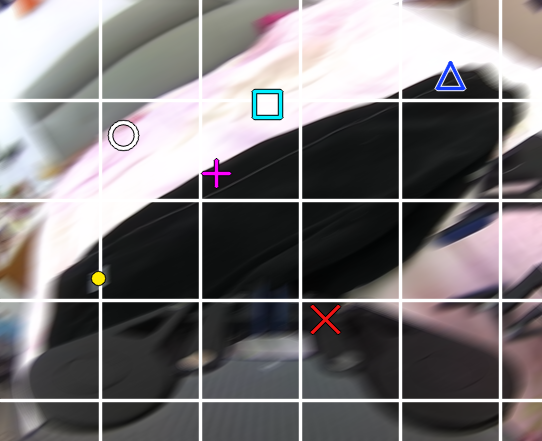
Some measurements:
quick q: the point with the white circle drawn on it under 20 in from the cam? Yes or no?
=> No
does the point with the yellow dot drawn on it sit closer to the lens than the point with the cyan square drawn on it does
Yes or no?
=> Yes
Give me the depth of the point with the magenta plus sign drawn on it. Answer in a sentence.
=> Looking through the camera, the point with the magenta plus sign drawn on it is about 15.1 in away.
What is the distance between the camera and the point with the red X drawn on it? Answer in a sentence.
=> Looking through the camera, the point with the red X drawn on it is about 3.4 in away.
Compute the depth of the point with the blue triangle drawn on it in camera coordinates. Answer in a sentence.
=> From the lens, the point with the blue triangle drawn on it is about 15.7 in away.
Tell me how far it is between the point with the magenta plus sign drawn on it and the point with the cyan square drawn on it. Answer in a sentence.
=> The point with the magenta plus sign drawn on it and the point with the cyan square drawn on it are 9.7 in apart.
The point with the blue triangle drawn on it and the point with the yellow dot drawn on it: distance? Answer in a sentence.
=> The actual distance between the point with the blue triangle drawn on it and the point with the yellow dot drawn on it is close to 32.1 in.
